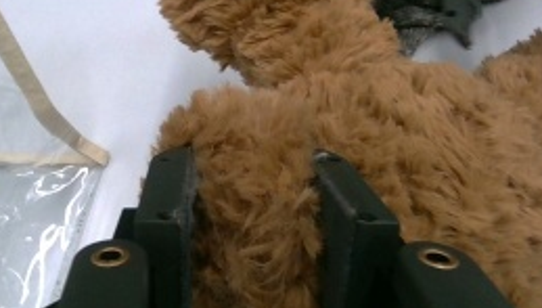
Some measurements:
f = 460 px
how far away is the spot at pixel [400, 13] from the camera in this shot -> 32.1 cm.
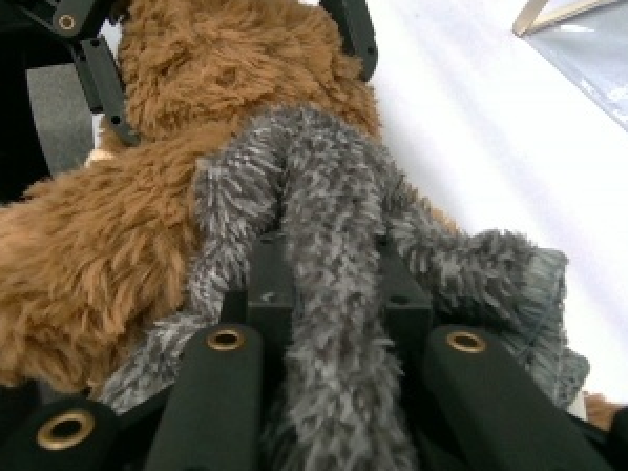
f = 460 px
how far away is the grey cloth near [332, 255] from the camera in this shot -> 8.2 cm.
